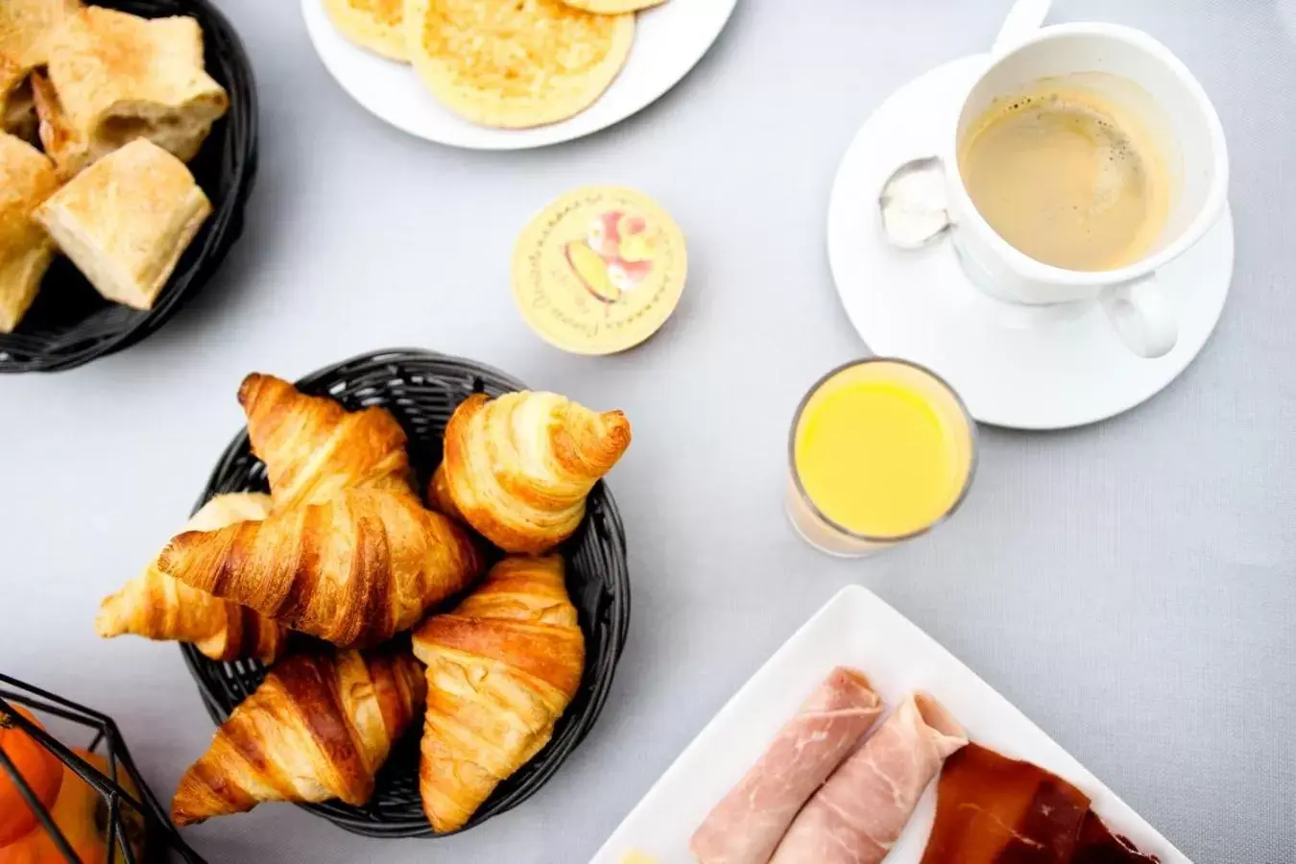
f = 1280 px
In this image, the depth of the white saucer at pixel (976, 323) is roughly 47.6 centimetres.
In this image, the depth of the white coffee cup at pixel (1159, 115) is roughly 44.0 centimetres.
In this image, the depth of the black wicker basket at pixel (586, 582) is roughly 48.0 centimetres.
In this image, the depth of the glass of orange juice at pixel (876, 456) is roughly 47.5 centimetres.
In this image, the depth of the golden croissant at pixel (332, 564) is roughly 43.0 centimetres.
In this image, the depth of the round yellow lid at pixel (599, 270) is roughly 51.0 centimetres.
